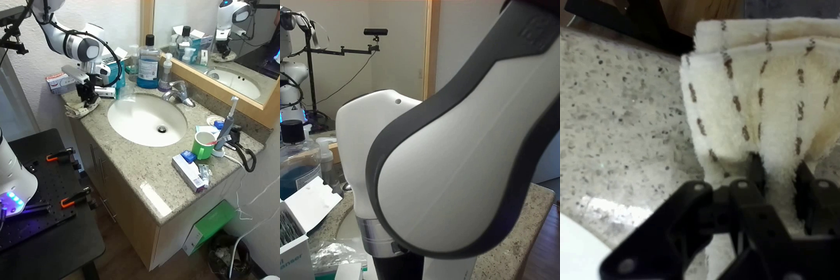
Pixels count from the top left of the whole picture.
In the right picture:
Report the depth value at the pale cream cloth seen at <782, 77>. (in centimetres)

approx. 13.8 cm

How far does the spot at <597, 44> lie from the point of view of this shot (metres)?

approx. 0.178 m

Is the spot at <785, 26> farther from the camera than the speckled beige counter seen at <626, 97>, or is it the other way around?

the speckled beige counter seen at <626, 97>

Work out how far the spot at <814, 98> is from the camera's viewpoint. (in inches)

approx. 5.4 in

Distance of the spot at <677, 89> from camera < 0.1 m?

no

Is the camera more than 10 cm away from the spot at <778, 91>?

yes

